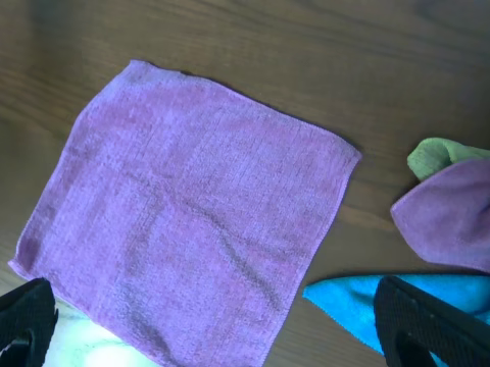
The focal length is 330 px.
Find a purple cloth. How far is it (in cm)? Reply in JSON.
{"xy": [177, 228], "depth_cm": 36.0}
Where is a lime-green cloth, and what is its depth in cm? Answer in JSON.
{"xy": [440, 152], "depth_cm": 32.1}
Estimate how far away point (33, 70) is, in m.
0.42
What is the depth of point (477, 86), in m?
0.35
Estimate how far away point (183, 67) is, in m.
0.40
